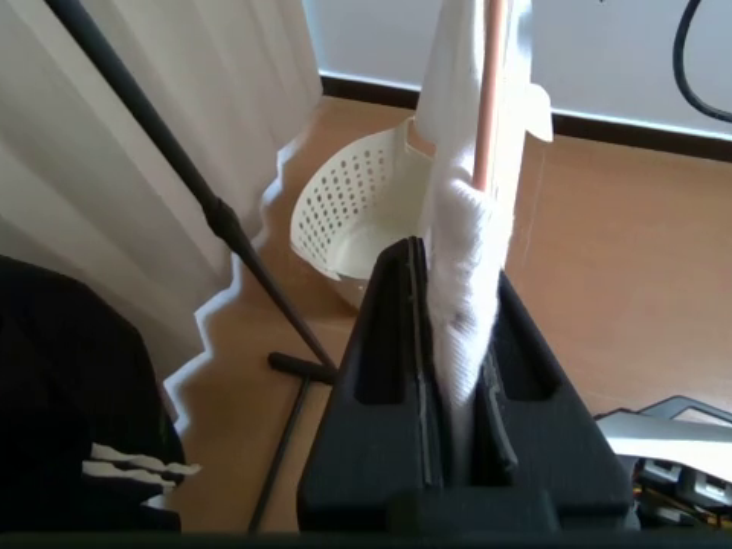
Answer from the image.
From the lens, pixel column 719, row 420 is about 0.946m away.
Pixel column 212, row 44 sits 1.124m from the camera.
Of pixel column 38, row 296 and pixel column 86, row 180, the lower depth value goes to pixel column 38, row 296.
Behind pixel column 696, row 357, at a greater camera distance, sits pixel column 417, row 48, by 0.294m.
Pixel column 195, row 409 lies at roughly 1.359m from the camera.
